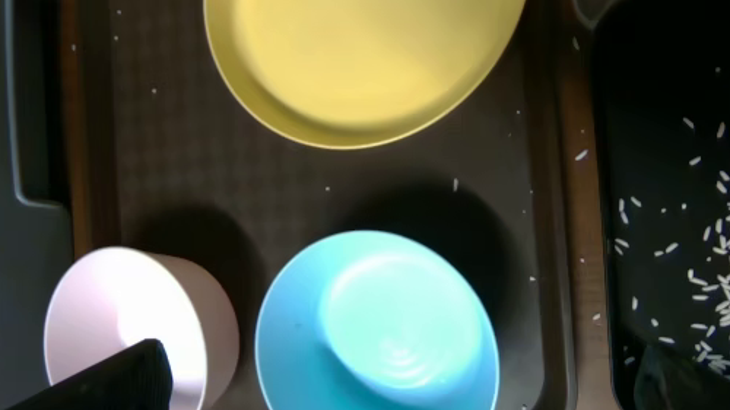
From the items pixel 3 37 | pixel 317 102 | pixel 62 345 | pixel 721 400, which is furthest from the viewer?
pixel 3 37

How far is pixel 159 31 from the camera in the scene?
0.323 meters

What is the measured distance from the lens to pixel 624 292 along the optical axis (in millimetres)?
220

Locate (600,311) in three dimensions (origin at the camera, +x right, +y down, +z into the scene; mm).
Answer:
(116, 52, 223)

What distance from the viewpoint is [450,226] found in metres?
0.250

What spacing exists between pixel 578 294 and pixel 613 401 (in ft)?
0.181

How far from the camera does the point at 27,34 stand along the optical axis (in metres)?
0.340

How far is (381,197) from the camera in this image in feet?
0.869

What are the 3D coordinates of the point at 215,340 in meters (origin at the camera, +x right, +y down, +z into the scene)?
(-0.081, 0.074, 0.264)

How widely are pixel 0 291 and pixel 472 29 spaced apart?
0.327 m

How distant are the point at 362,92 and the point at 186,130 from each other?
4.88 inches

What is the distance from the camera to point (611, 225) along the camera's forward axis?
0.222m

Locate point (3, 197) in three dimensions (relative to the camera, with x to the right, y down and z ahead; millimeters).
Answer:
(-231, -5, 317)

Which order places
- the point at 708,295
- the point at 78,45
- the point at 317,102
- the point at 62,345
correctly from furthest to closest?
the point at 78,45 > the point at 62,345 > the point at 317,102 > the point at 708,295

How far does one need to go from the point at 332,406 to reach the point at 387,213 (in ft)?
0.354

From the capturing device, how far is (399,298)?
259mm

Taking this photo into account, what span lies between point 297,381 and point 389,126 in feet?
0.472

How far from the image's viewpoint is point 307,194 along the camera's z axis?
282 millimetres

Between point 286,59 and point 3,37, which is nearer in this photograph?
point 286,59

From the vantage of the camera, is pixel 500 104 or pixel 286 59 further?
pixel 286 59

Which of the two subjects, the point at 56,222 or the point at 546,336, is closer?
the point at 546,336

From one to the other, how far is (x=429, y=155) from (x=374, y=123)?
1.42 inches

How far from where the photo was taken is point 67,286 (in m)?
0.290
